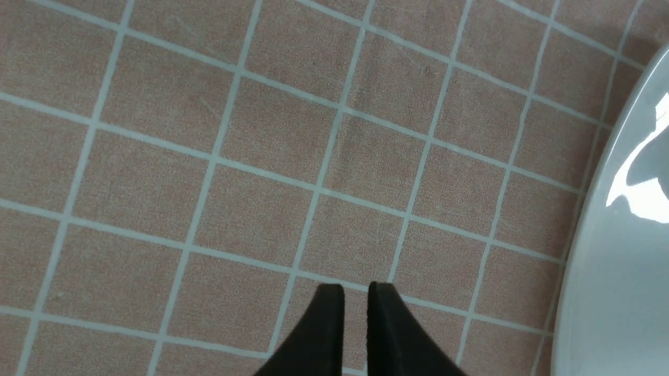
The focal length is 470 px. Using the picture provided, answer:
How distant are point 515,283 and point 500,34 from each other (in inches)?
5.10

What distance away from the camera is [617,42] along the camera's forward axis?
0.266 metres

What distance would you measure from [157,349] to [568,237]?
214mm

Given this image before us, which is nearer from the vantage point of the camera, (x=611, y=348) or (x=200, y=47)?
(x=200, y=47)

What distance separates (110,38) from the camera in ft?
0.639

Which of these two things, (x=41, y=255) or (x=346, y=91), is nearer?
(x=41, y=255)

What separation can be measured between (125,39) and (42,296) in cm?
10.8

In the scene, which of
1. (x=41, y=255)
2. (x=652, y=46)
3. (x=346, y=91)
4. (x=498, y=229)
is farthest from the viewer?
(x=652, y=46)

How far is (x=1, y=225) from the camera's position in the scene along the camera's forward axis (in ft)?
0.608

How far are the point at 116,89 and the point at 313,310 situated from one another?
144 millimetres

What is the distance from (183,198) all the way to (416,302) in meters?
0.122

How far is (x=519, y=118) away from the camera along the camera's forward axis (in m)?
0.250

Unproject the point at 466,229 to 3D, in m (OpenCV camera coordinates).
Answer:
(0.068, 0.021, 0.243)

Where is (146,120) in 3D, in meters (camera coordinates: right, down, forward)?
(-0.078, -0.028, 0.199)

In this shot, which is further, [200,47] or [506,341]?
[506,341]

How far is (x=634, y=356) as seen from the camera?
0.875 feet

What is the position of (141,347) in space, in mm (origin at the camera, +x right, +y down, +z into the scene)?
(-81, 67, 200)

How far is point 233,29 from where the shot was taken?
0.682 feet

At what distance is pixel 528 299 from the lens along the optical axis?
0.833ft

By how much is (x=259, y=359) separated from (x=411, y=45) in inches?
6.44

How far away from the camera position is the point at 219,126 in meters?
0.207

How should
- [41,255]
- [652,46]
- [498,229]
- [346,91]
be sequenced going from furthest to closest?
1. [652,46]
2. [498,229]
3. [346,91]
4. [41,255]

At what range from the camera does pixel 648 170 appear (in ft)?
0.848
